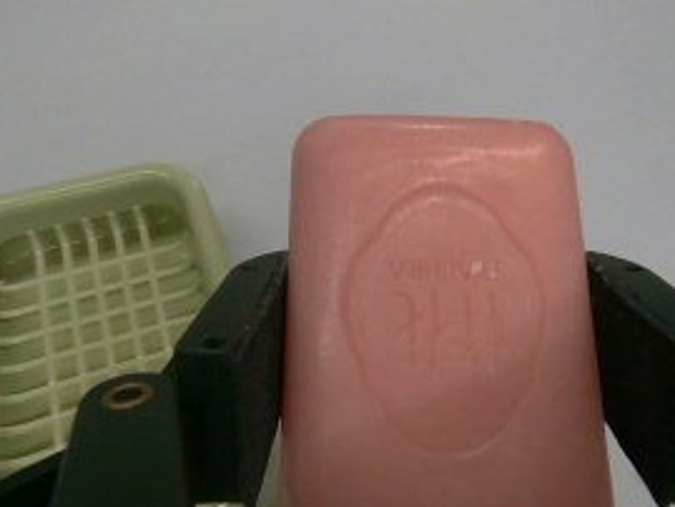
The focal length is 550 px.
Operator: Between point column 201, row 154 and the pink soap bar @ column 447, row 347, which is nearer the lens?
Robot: The pink soap bar @ column 447, row 347.
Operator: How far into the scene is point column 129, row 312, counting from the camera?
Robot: 19 centimetres.
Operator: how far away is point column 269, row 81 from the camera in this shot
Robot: 27 centimetres.
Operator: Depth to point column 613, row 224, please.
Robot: 23 centimetres.
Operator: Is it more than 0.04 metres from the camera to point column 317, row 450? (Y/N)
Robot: Y.
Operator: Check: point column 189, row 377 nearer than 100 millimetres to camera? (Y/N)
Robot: Y.
